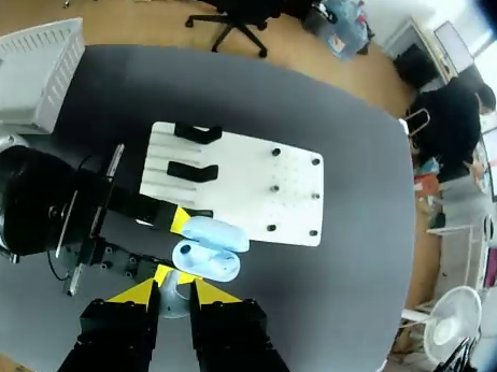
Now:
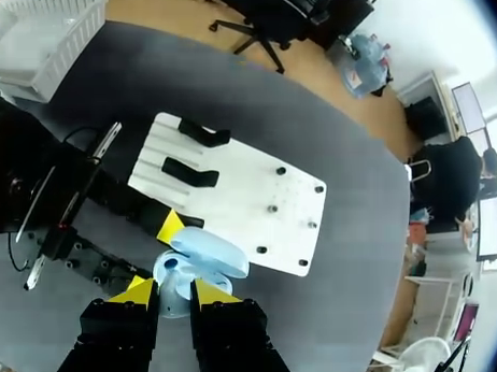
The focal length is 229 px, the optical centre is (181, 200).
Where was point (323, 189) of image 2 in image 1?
[319, 161]
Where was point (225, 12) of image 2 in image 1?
[196, 6]
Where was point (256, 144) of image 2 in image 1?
[249, 132]
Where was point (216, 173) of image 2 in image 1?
[216, 166]
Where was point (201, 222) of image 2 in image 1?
[210, 212]
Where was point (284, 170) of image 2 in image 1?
[279, 151]
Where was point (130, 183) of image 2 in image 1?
[142, 190]
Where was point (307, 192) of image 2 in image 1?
[305, 167]
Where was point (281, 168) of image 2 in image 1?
[275, 149]
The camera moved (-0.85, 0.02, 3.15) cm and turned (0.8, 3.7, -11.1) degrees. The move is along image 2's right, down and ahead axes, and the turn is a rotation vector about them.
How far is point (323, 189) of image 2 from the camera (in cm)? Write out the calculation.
In image 1: (319, 161)
Lens distortion: too large to triangulate
Depth ≈ 32.0 cm
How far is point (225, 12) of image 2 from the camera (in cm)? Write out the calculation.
In image 1: (196, 6)
Lens distortion: too large to triangulate
Depth ≈ 132.0 cm
